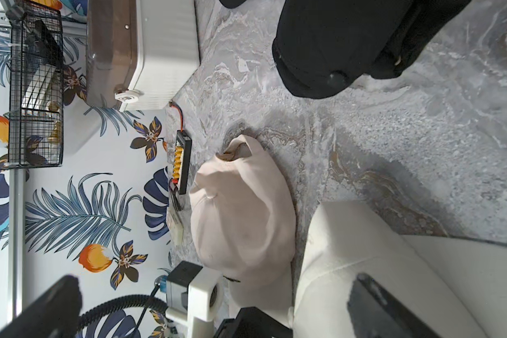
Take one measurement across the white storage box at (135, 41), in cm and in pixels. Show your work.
Physical size ~ 21.3 cm
Edges: (87, 41), (197, 43)
Apparent size = sqrt((197 - 87)**2 + (43 - 41)**2) = 110 px
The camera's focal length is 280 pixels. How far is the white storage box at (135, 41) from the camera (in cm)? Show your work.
Depth = focal length * physical size / apparent size = 280 * 21.3 / 110 = 54.2 cm
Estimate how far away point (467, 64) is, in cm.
18.7
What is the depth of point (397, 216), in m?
0.228
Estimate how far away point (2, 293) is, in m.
0.675
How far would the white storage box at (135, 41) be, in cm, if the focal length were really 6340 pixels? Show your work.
Depth = focal length * physical size / apparent size = 6340 * 21.3 / 110 = 1227.7 cm
